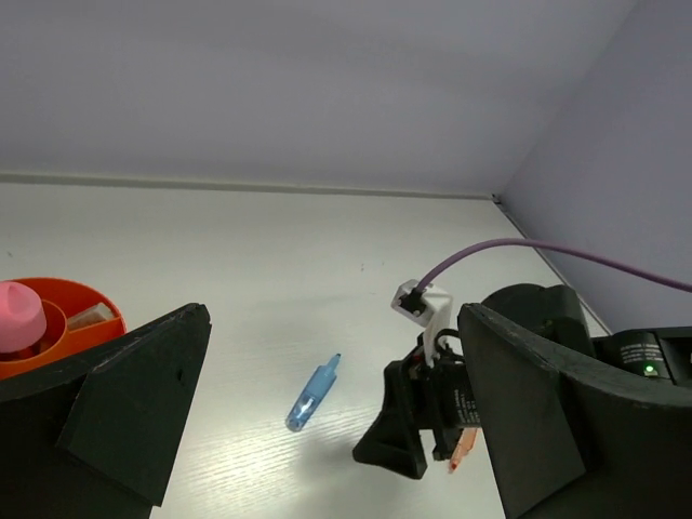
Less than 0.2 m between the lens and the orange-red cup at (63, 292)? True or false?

false

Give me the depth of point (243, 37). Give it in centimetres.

59.4 cm

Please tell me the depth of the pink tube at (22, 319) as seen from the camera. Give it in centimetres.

29.0 cm

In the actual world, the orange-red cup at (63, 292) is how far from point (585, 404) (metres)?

0.434 m

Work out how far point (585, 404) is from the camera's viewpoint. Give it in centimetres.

7.2 cm

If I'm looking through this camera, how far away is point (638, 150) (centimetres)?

78.5 cm

